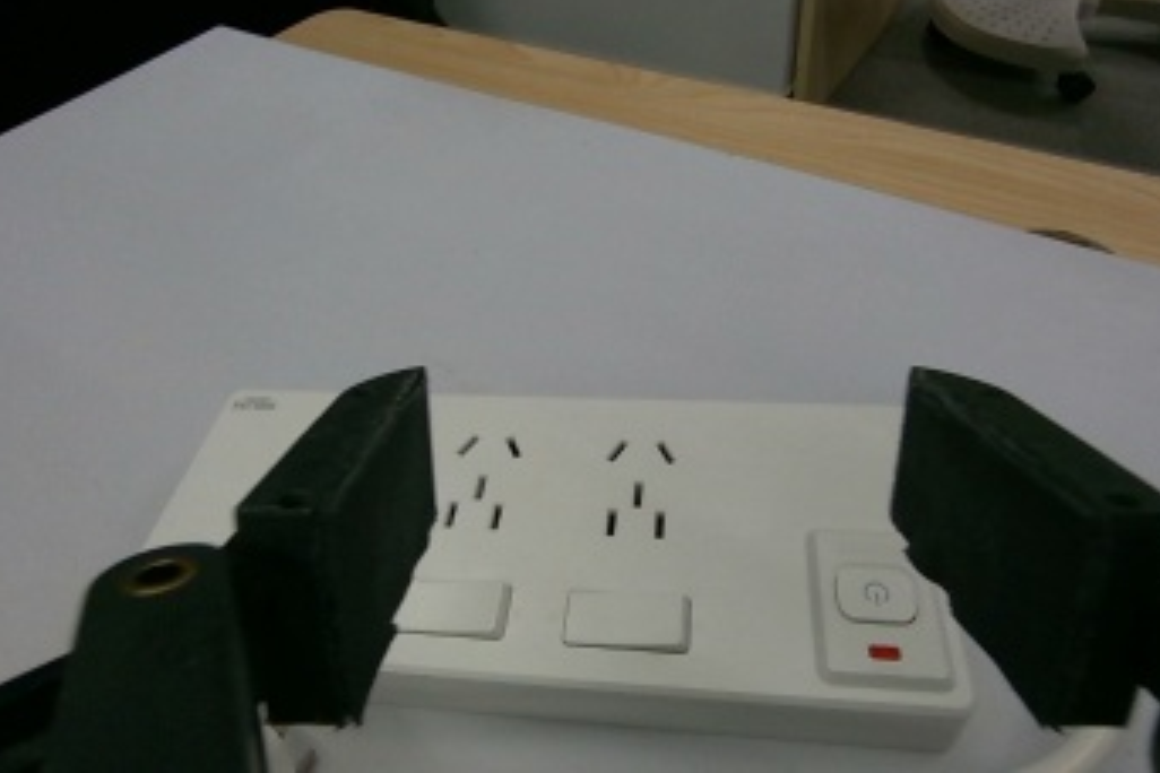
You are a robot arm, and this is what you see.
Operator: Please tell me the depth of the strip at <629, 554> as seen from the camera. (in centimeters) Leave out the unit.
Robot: 18.6
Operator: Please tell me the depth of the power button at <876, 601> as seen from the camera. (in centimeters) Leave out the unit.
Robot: 17.0
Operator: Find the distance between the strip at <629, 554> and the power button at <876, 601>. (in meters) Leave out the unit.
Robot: 0.059
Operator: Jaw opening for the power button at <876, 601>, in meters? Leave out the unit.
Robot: 0.013
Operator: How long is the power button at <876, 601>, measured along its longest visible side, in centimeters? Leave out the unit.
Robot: 1.8
